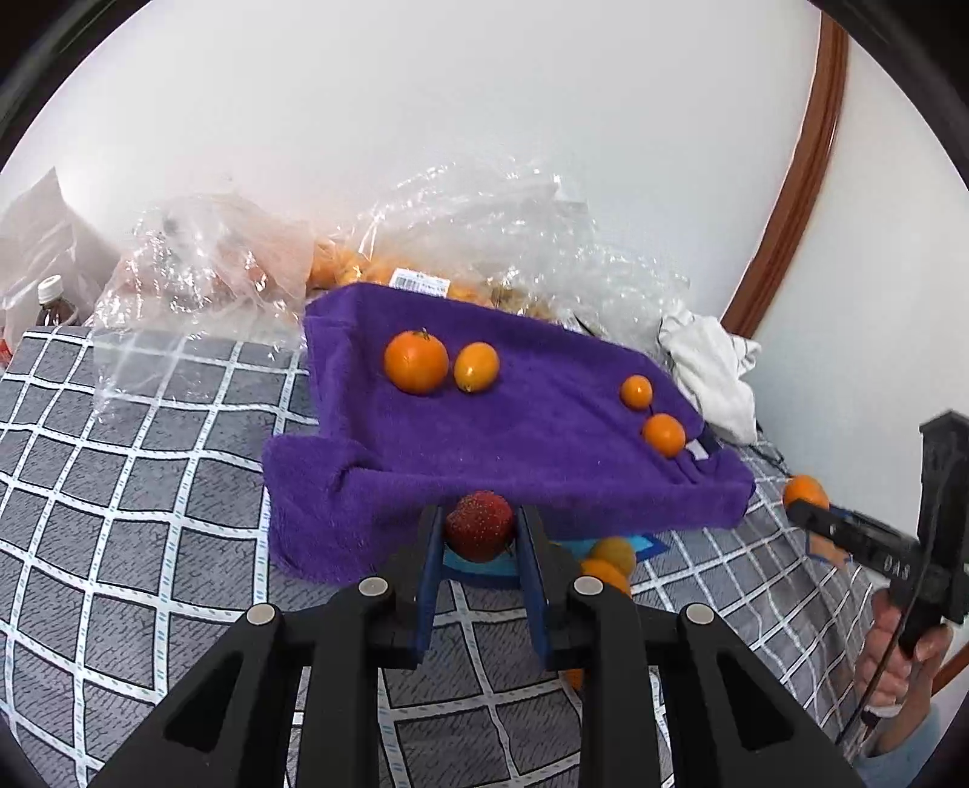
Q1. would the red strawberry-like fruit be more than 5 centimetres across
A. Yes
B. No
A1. B.

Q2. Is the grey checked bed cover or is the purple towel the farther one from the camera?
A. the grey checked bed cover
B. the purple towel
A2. B.

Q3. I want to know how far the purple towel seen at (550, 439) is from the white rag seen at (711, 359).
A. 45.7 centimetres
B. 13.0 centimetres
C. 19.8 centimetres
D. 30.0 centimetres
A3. D.

